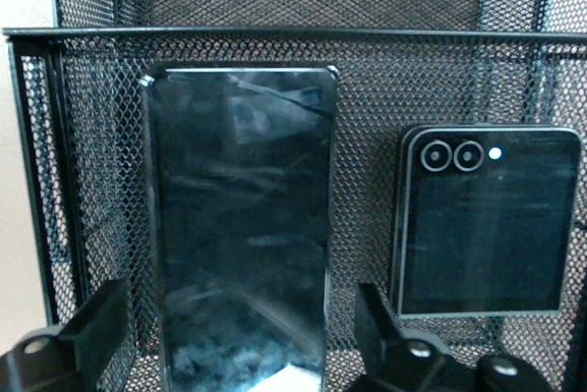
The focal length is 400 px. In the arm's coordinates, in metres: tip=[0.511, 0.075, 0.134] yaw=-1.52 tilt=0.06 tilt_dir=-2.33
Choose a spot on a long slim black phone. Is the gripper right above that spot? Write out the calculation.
Long slim black phone: at (239, 229)
Spot straight below the gripper: (244, 292)
Offset right in the image: about 0.000 m
Offset up in the image: about 0.034 m
Image right, in the arm's axes = (cos(yaw), sin(yaw)) = (cos(-1.52), sin(-1.52)) = (0.051, -0.999)
Image up, in the arm's axes = (-sin(yaw), cos(yaw)) = (0.999, 0.051)
Move = offset right * image right + offset up * image up = 0.000 * (0.051, -0.999) + 0.034 * (0.999, 0.051) = (0.034, 0.002) m
New position = tip + move = (0.511, 0.075) + (0.034, 0.002) = (0.545, 0.077) m
Length of the move = sqrt(0.034^2 + 0.002^2) = 0.034 m
Lined up (within 0.02 m)? 0.034 >= 0.02, so no
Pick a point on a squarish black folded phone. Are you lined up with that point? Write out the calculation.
Squarish black folded phone: at (486, 220)
Spot straight below the gripper: (244, 292)
Offset right in the image: about 0.100 m
Offset up in the image: about 0.030 m
Image right, in the arm's axes = (cos(yaw), sin(yaw)) = (cos(-1.52), sin(-1.52)) = (0.051, -0.999)
Image up, in the arm's axes = (-sin(yaw), cos(yaw)) = (0.999, 0.051)
Move = offset right * image right + offset up * image up = 0.100 * (0.051, -0.999) + 0.030 * (0.999, 0.051) = (0.035, -0.098) m
New position = tip + move = (0.511, 0.075) + (0.035, -0.098) = (0.546, -0.023) m
Length of the move = sqrt(0.035^2 + (-0.098)^2) = 0.104 m
Lined up (within 0.02 m)? 0.104 >= 0.02, so no
